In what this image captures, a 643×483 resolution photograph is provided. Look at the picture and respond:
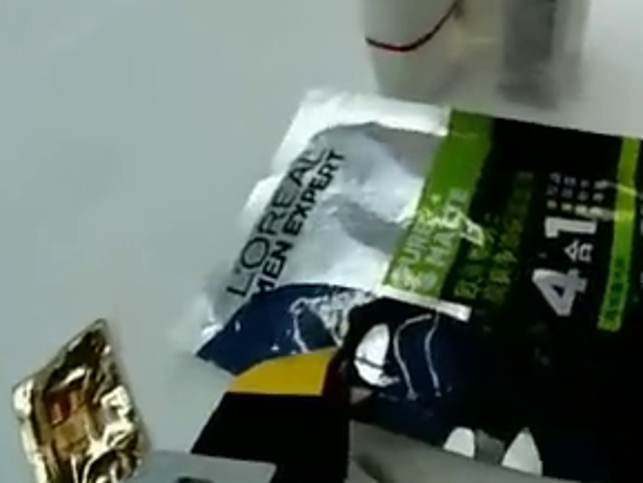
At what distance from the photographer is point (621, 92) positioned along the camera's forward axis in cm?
16.1

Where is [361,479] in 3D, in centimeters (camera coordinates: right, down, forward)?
(0.6, 6.5, 11.9)

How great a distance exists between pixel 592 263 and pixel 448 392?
0.059 m

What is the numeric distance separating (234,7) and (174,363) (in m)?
0.231

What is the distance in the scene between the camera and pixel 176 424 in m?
0.143

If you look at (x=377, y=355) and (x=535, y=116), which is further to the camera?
(x=535, y=116)

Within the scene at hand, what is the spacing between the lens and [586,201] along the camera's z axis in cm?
13.7

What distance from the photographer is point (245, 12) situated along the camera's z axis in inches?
10.86

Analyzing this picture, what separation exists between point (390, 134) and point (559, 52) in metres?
0.072

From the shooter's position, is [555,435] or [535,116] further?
[535,116]

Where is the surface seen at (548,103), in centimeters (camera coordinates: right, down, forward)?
(9.0, -5.5, 16.8)

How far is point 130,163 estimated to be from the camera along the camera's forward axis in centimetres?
22.0

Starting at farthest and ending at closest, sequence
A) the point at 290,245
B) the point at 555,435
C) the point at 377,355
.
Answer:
the point at 290,245, the point at 377,355, the point at 555,435

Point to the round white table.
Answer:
(58, 119)

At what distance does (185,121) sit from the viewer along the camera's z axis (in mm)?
225

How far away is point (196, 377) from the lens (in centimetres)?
15.0

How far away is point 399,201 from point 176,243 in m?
0.090

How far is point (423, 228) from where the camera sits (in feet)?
0.494
